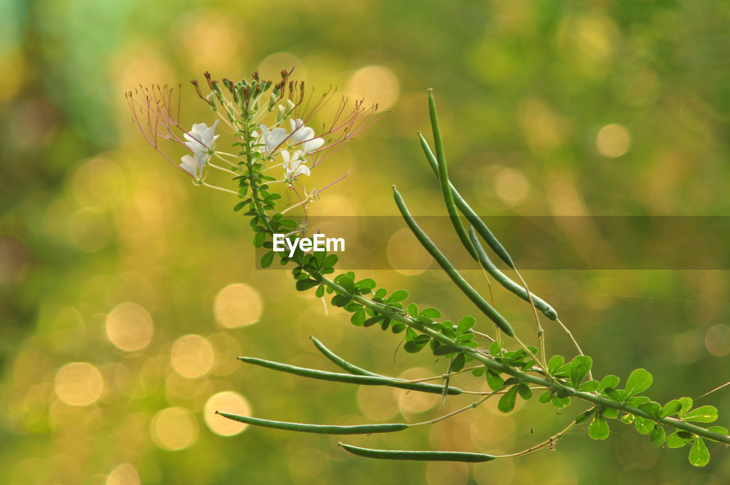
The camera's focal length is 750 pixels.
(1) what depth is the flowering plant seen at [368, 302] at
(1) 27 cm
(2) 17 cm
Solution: 1
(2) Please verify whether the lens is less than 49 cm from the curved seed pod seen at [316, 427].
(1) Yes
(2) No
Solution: 1
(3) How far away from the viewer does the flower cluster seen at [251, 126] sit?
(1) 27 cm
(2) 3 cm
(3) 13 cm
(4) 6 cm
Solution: 1
